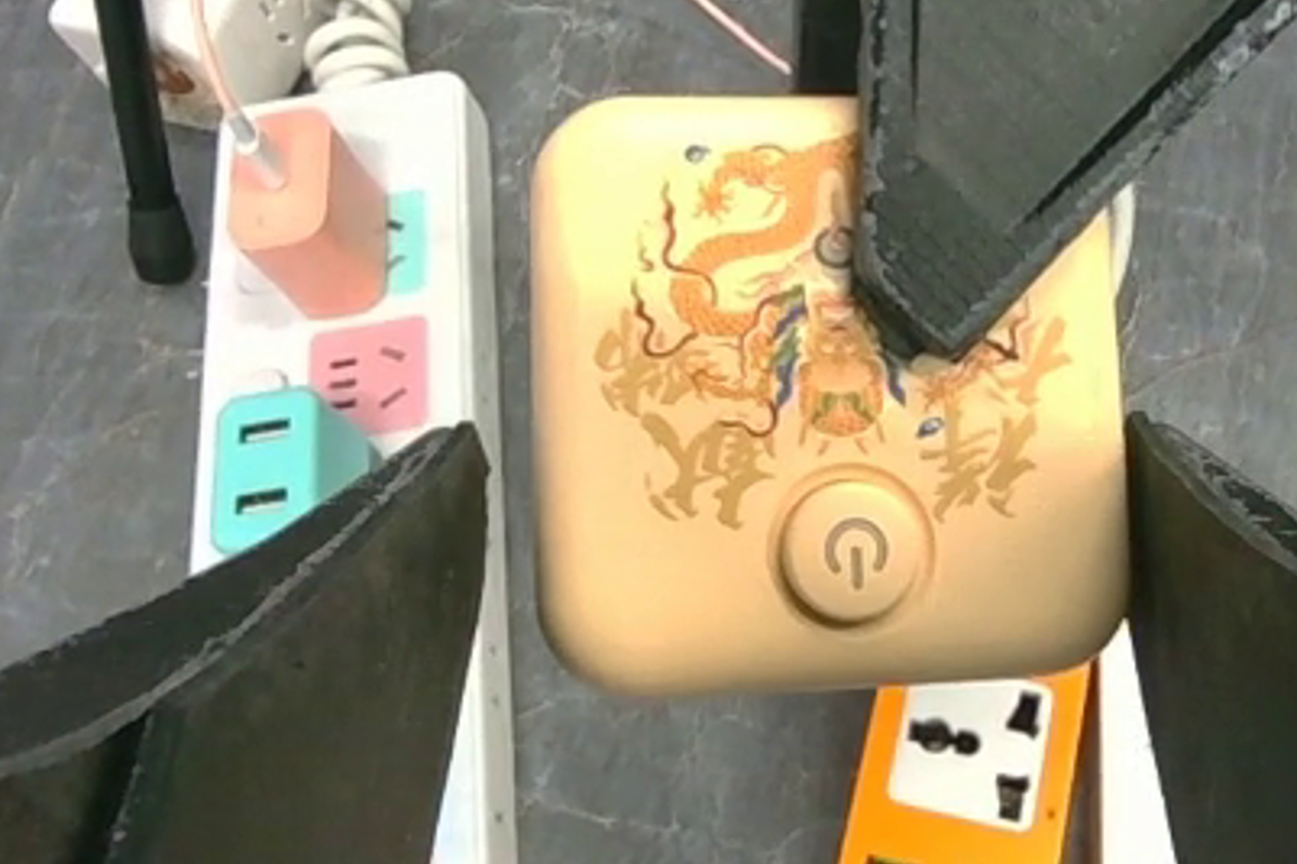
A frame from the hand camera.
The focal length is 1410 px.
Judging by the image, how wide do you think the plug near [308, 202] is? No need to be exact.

4 cm

